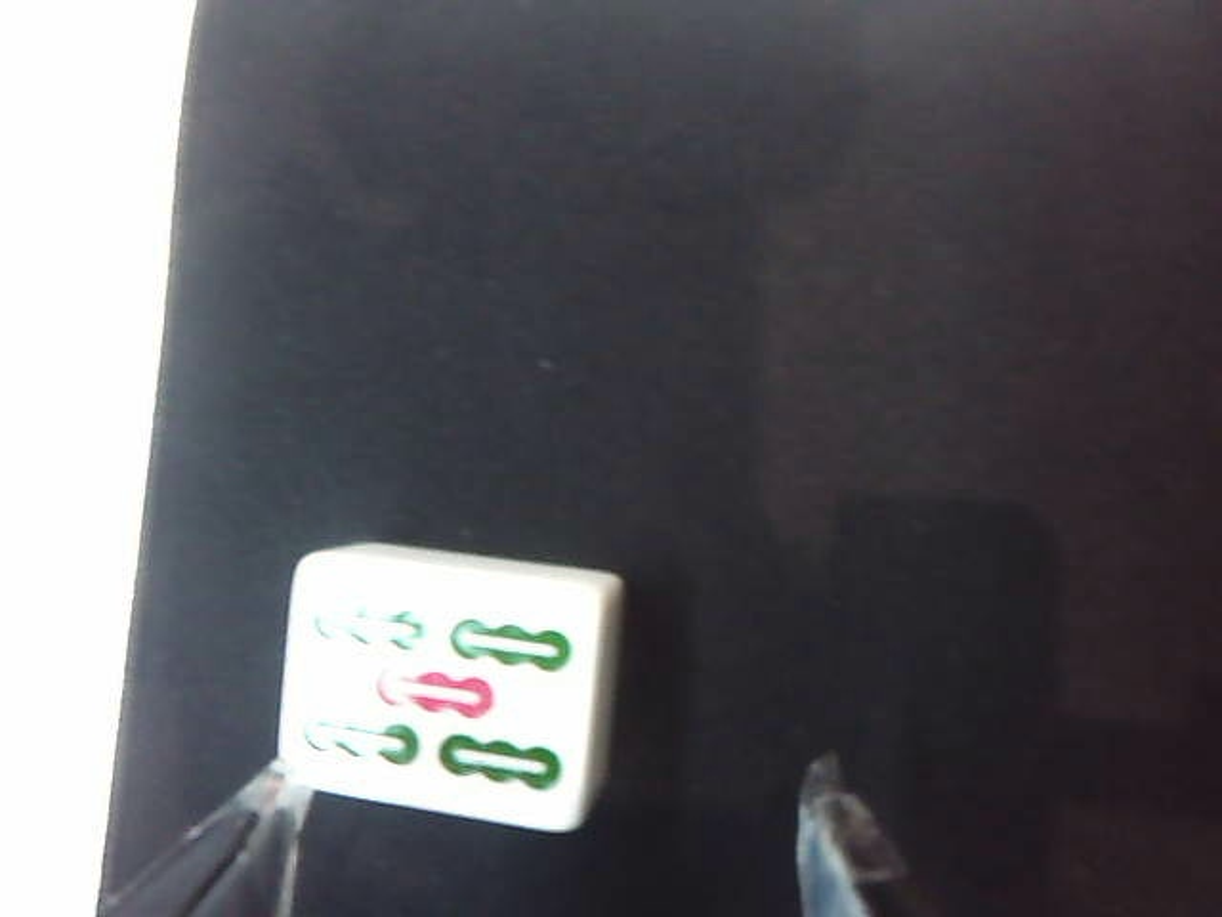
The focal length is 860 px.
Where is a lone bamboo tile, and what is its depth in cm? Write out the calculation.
Location: (455, 686)
Edge pixels: (282, 663), (610, 707)
Span in pixels = sqrt((610 - 282)^2 + (707 - 663)^2) = 331 px
Actual span ≈ 4.9 cm
Depth = focal length * actual span / span in pixels = 860 * 4.9 / 331 = 12.7 cm
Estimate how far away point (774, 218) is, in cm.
13.7
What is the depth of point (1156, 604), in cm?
12.7
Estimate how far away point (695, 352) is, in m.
0.140
